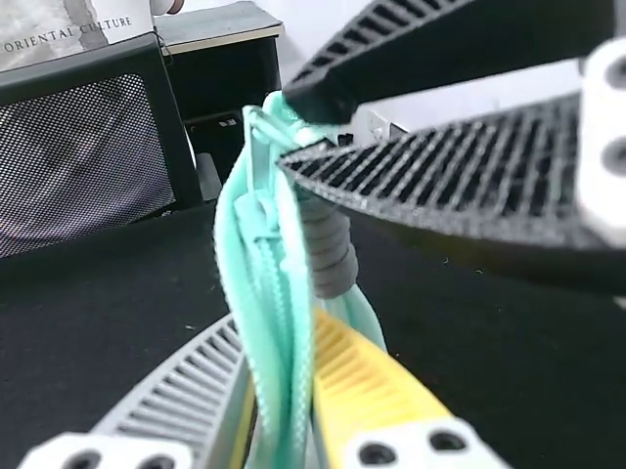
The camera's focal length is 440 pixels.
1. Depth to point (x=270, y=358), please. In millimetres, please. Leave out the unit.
94
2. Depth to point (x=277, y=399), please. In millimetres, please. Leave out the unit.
93
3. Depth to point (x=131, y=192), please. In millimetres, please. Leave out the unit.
683
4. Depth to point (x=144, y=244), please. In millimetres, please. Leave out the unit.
410
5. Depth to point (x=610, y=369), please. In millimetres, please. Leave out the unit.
275
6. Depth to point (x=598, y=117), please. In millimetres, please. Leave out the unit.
51
